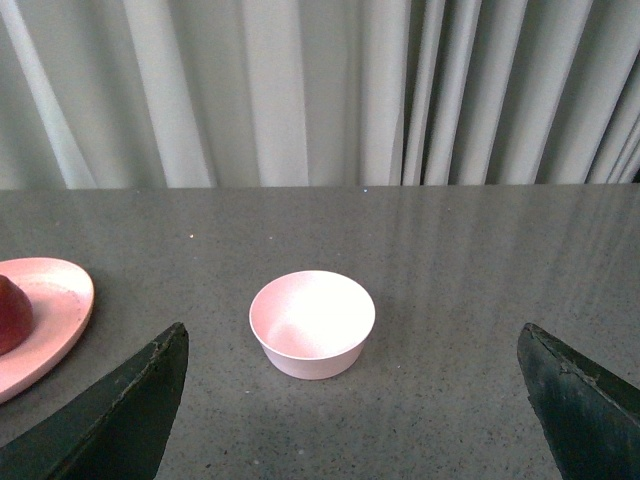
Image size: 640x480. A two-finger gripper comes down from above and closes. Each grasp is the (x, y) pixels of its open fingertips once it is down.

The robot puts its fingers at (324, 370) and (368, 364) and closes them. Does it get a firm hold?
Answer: No

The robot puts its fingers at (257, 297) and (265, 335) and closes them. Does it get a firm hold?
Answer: No

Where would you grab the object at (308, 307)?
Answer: [[339, 350], [355, 385]]

